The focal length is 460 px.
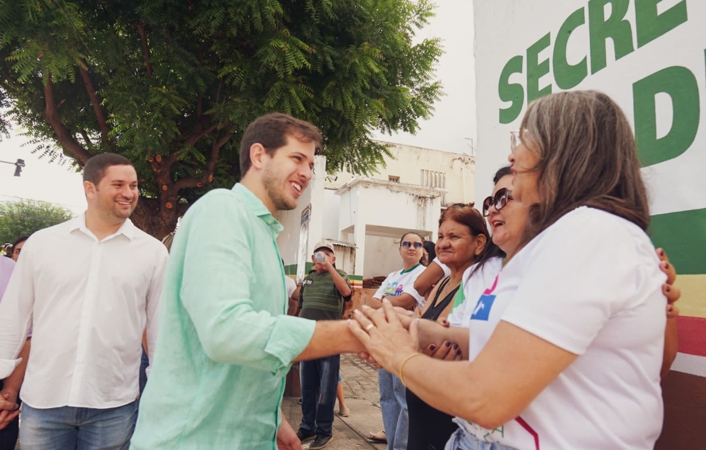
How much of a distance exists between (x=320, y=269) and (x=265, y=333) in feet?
14.9

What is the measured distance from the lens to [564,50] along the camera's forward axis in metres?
2.59

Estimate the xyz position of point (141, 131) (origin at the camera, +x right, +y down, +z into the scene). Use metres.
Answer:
(-2.82, -1.24, 6.18)

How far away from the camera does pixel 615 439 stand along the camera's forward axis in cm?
101

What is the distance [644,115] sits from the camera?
212 cm

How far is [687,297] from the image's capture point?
1897mm

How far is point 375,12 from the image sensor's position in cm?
675

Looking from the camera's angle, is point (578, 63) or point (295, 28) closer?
point (578, 63)

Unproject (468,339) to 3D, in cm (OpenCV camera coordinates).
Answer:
(42, 42, 168)

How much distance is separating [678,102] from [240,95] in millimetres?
5535

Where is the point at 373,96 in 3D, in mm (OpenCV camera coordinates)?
(327, -2040, 7359)

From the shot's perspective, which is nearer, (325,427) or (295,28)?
(325,427)

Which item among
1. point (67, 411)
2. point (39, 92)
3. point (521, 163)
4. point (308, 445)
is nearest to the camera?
point (521, 163)

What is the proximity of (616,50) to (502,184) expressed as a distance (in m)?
0.86

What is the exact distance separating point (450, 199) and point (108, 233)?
2620 centimetres

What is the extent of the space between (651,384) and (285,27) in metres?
5.96

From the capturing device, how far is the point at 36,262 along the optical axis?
244 centimetres

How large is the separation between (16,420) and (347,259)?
15700 millimetres

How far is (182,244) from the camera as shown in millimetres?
1465

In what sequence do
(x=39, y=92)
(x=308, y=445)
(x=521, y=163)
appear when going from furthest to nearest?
(x=39, y=92) → (x=308, y=445) → (x=521, y=163)

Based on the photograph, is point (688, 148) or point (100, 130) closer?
point (688, 148)

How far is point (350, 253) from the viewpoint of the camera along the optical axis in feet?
60.1

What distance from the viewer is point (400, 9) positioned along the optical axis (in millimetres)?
6969
